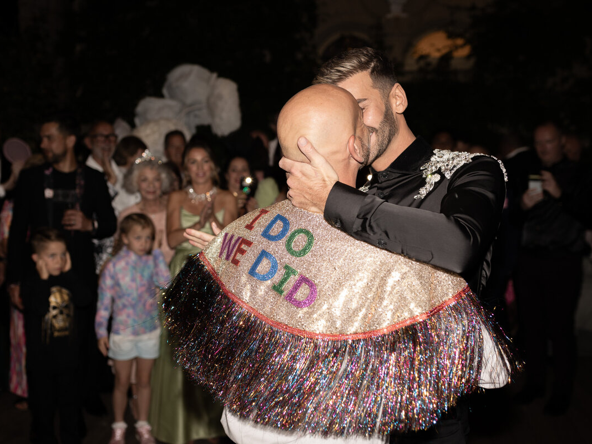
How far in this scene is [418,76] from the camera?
8477mm

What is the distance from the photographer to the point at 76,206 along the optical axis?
12.4ft

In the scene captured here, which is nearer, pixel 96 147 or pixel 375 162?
pixel 375 162

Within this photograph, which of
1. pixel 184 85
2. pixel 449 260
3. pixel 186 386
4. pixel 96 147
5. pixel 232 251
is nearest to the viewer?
pixel 449 260

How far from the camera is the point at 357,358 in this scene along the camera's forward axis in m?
1.39

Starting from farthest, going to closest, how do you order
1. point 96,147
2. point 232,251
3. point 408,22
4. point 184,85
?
point 408,22 → point 184,85 → point 96,147 → point 232,251

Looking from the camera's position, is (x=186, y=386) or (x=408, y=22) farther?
(x=408, y=22)

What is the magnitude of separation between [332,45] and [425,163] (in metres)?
15.0

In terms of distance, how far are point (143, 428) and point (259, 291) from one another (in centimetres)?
264

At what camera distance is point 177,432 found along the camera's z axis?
3607 millimetres

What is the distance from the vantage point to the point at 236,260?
161 centimetres

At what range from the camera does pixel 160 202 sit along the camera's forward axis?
4.38 metres

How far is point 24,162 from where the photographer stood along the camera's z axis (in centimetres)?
510

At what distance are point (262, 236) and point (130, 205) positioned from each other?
3.36m

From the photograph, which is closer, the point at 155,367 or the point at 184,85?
the point at 155,367

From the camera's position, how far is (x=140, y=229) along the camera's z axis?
3.77 metres

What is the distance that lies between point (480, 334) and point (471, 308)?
0.22 feet

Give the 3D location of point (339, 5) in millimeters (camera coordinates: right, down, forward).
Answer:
(1441, -7123, 18591)

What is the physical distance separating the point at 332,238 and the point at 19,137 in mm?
6995

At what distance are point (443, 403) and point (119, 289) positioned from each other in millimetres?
2745

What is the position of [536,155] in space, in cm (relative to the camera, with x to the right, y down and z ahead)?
(191, -53, 451)

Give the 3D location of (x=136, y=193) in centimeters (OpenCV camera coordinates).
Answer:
(-132, -24, 466)

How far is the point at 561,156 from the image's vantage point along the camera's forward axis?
4.35m
